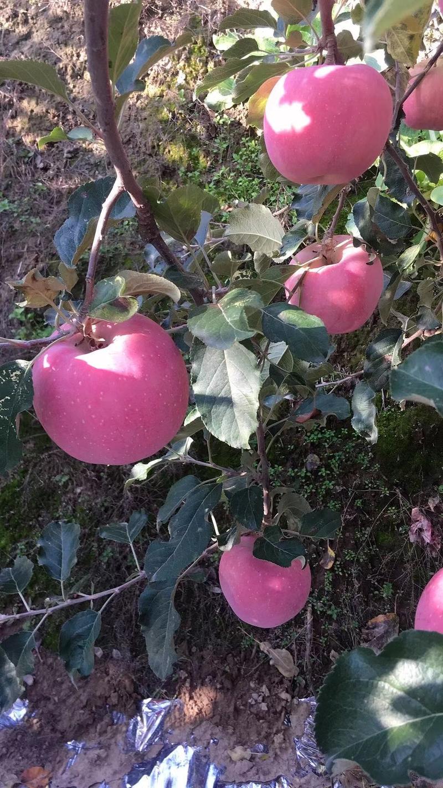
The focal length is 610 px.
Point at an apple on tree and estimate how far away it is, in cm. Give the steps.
Pixel: (112, 392)
Endpoints: (37, 415), (185, 369)
Size in the image = √((185 − 37)² + (415 − 369)²) = 155 px
Actual size ≈ 8.9 cm
Distance from the camera = focal length × actual size / size in the image = 610 × 8.9 / 155 = 35.0 cm
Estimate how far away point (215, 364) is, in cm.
36.6
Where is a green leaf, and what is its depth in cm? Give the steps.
Pixel: (226, 392)
Endpoints: (216, 348), (240, 448)
Size in the image = √((240 − 216)² + (448 − 348)²) = 103 px
Actual size ≈ 5.9 cm
Distance from the camera = focal length × actual size / size in the image = 610 × 5.9 / 103 = 34.9 cm
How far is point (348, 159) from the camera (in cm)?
38.3
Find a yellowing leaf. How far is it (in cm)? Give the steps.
Pixel: (149, 285)
Endpoints: (118, 275), (180, 293)
Size in the image = √((180 − 118)² + (293 − 275)²) = 65 px
Actual size ≈ 3.8 cm
Distance from the camera = focal length × actual size / size in the image = 610 × 3.8 / 65 = 35.7 cm
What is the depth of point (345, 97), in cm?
36.6
